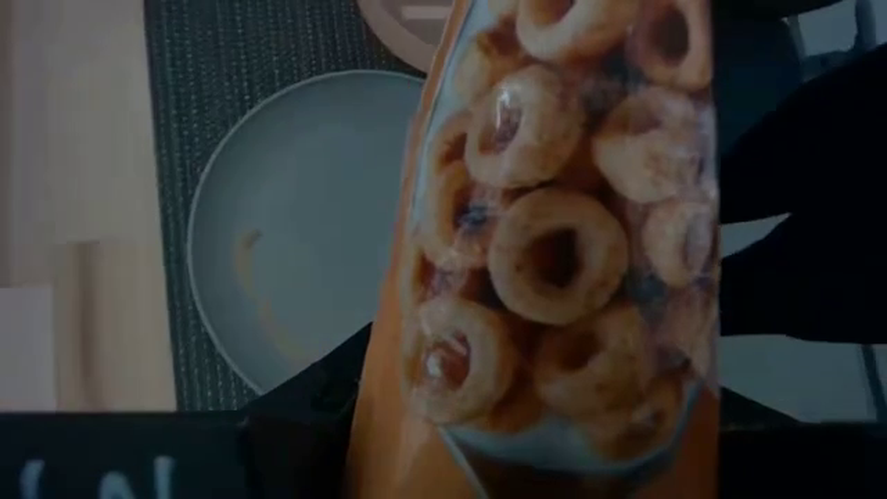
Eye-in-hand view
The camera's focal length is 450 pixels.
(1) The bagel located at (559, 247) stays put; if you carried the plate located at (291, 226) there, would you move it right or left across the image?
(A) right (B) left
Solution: (A)
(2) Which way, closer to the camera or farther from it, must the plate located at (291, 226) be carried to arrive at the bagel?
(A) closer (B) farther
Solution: (A)
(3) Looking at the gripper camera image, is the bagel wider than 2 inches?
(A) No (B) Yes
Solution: (A)
